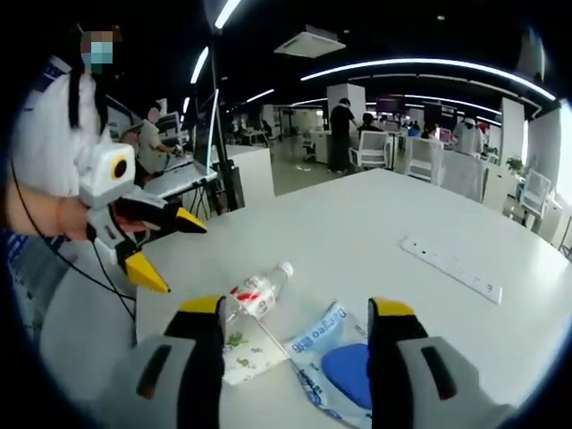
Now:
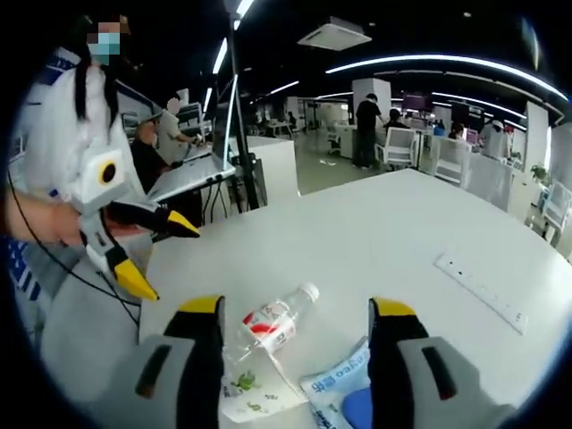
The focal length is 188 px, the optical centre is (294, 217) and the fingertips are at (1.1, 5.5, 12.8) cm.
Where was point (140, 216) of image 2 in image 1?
[148, 212]
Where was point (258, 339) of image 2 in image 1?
[243, 304]
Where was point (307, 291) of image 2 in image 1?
[283, 268]
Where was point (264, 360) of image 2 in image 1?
[249, 321]
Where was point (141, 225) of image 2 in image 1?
[148, 221]
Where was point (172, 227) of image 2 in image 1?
[180, 223]
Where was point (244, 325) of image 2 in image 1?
[231, 296]
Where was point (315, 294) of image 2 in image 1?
[290, 270]
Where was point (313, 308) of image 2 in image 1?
[289, 282]
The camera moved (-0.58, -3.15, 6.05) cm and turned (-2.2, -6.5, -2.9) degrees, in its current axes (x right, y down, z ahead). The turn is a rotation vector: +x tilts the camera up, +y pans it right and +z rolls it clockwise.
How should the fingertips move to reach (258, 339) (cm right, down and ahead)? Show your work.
In image 1: (243, 304)
Lens distortion: too large to triangulate
Depth by eye ≈ 17.7 cm
Right of the camera ≈ -4.0 cm
Down from the camera ≈ 13.8 cm
From the fingertips = (right, down, depth) − fingertips = (-4.0, 13.8, 17.7) − (1.1, 5.5, 12.8) = (-5.1, 8.3, 4.9) cm
Is that point where the fingertips would close? no
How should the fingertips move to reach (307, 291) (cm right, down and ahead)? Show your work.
In image 1: (283, 268)
Lens distortion: too large to triangulate
Depth by eye ≈ 25.0 cm
Right of the camera ≈ 1.8 cm
Down from the camera ≈ 10.5 cm
From the fingertips = (right, down, depth) − fingertips = (1.8, 10.5, 25.0) − (1.1, 5.5, 12.8) = (0.7, 5.0, 12.2) cm
Is that point where the fingertips would close? no
